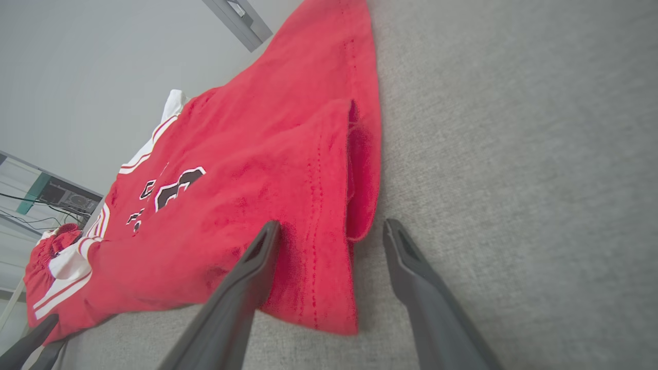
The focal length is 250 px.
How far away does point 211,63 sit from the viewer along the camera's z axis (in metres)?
0.641

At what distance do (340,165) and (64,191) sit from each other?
1.525 meters

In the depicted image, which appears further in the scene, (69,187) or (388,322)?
(69,187)

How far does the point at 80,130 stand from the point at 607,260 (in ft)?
3.625

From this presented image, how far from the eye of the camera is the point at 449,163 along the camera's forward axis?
92mm

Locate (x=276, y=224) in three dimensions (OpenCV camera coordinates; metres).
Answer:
(-0.021, 0.016, 0.101)

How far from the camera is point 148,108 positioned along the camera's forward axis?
72.8 cm

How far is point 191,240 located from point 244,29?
0.614 m

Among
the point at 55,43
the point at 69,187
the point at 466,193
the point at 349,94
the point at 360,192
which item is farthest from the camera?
the point at 69,187

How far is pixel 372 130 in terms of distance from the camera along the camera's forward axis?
0.118 meters

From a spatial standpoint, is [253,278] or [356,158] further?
[356,158]

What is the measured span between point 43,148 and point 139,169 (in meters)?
0.857

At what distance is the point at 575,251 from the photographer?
0.060 metres

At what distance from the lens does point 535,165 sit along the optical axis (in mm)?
75

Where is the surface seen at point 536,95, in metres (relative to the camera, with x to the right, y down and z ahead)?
(0.071, -0.030, 0.084)

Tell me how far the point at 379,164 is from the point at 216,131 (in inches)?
6.40

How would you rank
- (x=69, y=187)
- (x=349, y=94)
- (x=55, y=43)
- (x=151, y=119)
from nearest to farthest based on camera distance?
(x=349, y=94) < (x=55, y=43) < (x=151, y=119) < (x=69, y=187)

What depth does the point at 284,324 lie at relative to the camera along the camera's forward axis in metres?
0.103

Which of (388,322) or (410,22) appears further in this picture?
(410,22)

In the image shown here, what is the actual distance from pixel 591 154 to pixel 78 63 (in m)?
0.944

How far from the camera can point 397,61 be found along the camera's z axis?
0.435 feet

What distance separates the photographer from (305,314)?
8.9 centimetres

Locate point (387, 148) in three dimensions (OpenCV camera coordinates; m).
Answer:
(0.026, -0.016, 0.111)
